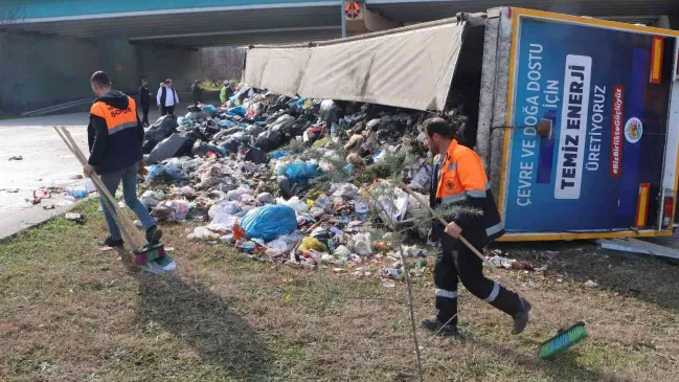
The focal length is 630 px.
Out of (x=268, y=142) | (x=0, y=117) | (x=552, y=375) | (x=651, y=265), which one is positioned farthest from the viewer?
(x=0, y=117)

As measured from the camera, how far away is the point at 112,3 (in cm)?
2949

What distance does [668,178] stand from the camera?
236 inches

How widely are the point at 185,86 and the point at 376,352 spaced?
158ft

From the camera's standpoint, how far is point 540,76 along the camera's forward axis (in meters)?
5.40

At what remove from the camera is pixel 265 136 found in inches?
413

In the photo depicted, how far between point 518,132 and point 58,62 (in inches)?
1391

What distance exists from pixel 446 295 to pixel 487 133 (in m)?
1.95

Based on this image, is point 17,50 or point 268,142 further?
point 17,50

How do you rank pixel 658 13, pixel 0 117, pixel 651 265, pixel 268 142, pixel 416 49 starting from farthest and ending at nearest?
pixel 658 13 > pixel 0 117 > pixel 268 142 > pixel 416 49 > pixel 651 265

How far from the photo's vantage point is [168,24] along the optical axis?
112 feet

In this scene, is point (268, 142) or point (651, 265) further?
point (268, 142)

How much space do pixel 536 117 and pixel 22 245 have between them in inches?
187

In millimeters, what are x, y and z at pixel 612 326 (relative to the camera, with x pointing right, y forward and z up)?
(1857, 4224, -917)

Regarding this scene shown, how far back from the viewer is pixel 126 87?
40.4 m

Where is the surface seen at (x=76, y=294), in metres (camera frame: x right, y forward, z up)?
(-1.89, 4.58, -0.75)

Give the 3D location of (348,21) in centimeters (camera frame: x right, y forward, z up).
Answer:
(45, 2944, 803)

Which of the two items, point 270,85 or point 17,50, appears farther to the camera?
point 17,50

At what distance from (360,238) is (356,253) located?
19cm

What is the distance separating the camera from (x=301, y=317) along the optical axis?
4.26 metres

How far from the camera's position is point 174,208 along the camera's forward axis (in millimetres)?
6896

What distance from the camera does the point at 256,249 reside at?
5694 millimetres

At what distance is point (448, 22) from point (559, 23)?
1.28 m
